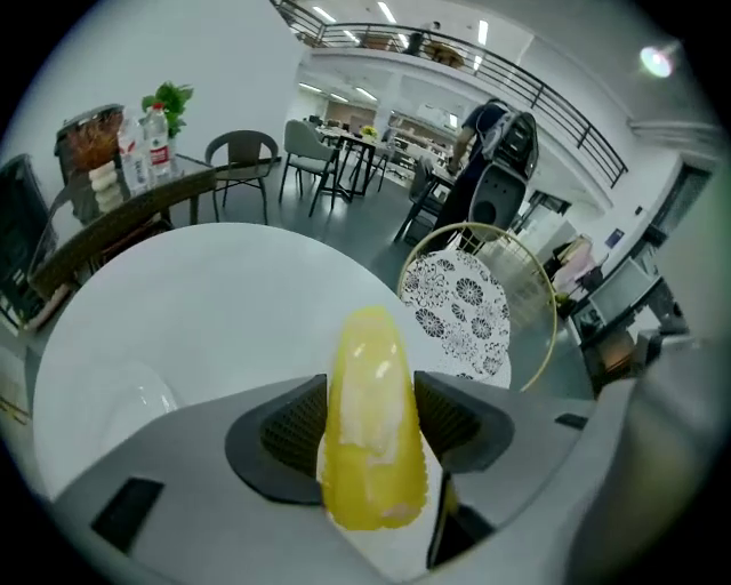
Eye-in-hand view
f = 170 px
A string stretched from pixel (375, 265) to pixel (384, 137) would measure 3.65 meters.
Depth comparison of pixel (440, 306) and pixel (339, 242): the farther is pixel (339, 242).
From the lens, pixel (406, 233) is about 1.80 meters away.
Measured from the camera, pixel (375, 265) is 1.39 meters away.
